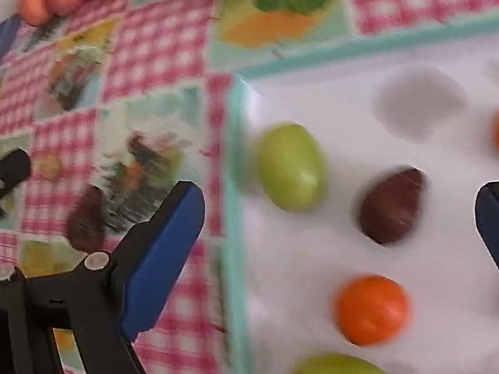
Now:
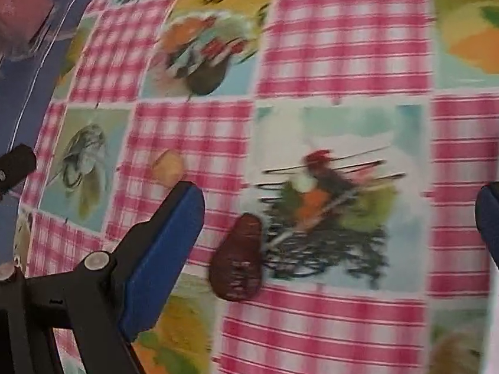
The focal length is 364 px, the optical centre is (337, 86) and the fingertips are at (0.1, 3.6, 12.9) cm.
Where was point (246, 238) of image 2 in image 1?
[92, 206]
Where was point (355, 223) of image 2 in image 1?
[158, 183]
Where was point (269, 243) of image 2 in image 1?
[107, 207]
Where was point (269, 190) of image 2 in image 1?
[107, 169]
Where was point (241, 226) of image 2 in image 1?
[89, 198]
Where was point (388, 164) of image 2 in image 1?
[177, 135]
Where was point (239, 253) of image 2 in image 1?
[87, 218]
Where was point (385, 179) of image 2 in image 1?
[176, 146]
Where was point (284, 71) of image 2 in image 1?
[117, 80]
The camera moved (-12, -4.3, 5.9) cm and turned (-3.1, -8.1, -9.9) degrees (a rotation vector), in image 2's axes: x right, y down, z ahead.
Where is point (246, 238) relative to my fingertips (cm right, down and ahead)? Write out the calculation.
In image 1: (92, 206)
Lens distortion: large, but it has little effect on this depth
With the camera's turn undone = (92, 206) rotated by (3.1, 8.1, 9.9) degrees = (150, 141)
Disparity in y = 141 - 238 = -97 px
Pixels from centre = 141 - 86 = 55 px
Depth = (focal length · move down - pixels from centre · move ahead) / disparity = (364 · (-4.3) - 55 · 5.9) / (-97) = (-1565.2 - 324.5) / (-97) = -1889.7 / (-97) = 19.5 cm
Right of the camera ≈ -5.3 cm
Down from the camera ≈ 8.9 cm
From the fingertips = (right, down, depth) - fingertips = (-5.3, 8.9, 19.5) - (0.1, 3.6, 12.9) = (-5.4, 5.3, 6.6) cm
Between the fingers? no
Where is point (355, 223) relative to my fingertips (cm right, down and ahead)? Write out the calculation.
In image 1: (158, 183)
Lens distortion: too large to triangulate
Estimated depth ≈ 20.4 cm
Right of the camera ≈ 1.1 cm
Down from the camera ≈ 8.1 cm
From the fingertips = (right, down, depth) - fingertips = (1.1, 8.1, 20.4) - (0.1, 3.6, 12.9) = (1.0, 4.5, 7.5) cm
Between the fingers? no
